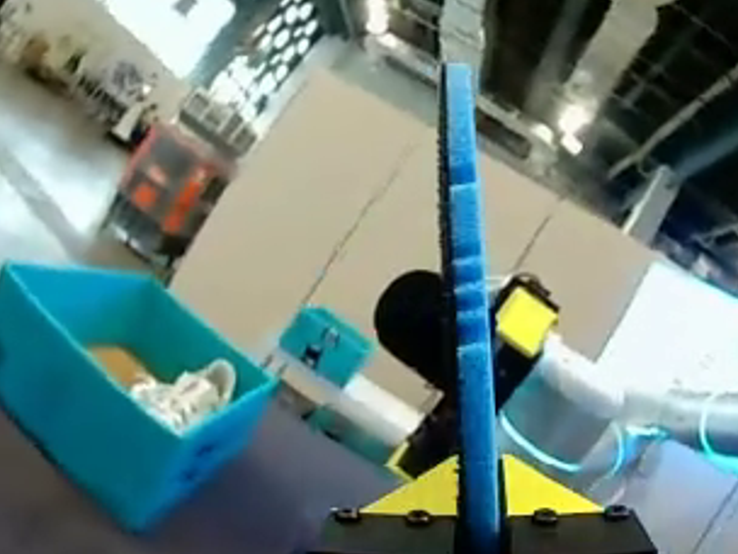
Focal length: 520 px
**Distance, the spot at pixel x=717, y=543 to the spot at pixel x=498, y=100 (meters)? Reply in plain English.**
roughly 6.56 m

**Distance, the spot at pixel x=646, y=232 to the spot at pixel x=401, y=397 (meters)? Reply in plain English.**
roughly 4.79 m

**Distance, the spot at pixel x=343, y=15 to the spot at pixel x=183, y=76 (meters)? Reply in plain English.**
roughly 2.72 m

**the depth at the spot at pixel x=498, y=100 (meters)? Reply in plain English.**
Close to 7.09 m.

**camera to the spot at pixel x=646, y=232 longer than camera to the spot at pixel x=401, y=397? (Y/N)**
Y

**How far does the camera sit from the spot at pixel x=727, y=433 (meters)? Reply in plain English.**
About 0.52 m from the camera.

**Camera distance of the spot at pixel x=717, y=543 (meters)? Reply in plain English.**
About 1.88 m from the camera.

